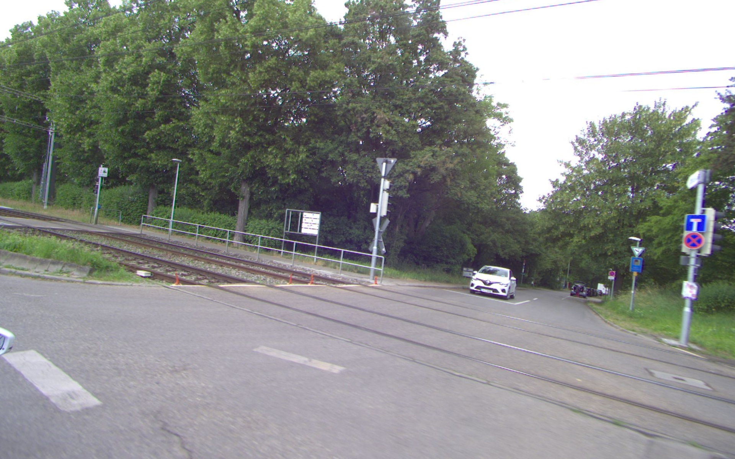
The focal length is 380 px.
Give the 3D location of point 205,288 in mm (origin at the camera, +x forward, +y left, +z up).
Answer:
(7912, 3432, -981)

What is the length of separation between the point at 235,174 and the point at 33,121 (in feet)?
76.2

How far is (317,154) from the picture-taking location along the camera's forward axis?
18.4 metres

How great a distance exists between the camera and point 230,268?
12926 millimetres

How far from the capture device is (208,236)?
17.3 m

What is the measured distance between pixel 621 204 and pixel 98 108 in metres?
39.4

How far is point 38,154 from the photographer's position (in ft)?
98.1

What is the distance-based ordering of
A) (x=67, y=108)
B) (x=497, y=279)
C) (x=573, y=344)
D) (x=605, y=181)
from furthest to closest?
(x=605, y=181) > (x=67, y=108) > (x=497, y=279) > (x=573, y=344)

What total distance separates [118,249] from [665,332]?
18.2 m

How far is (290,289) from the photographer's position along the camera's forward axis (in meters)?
9.42

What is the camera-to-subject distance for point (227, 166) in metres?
18.7

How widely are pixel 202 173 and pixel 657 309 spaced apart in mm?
26119

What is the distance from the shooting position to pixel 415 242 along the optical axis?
2778cm

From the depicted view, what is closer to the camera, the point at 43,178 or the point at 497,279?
the point at 497,279

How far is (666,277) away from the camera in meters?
32.5

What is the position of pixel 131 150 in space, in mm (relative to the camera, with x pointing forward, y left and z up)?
(22504, 14143, 5092)

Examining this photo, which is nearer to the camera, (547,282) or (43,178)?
(43,178)

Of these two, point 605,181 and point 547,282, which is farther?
point 547,282

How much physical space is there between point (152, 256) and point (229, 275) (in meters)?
3.93

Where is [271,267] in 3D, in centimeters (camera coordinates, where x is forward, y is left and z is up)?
(1408, 362, -98)

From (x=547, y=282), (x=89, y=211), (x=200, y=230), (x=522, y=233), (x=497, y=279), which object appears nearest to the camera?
(x=497, y=279)

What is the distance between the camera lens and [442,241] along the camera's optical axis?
28355 millimetres

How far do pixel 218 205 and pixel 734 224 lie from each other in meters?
29.7
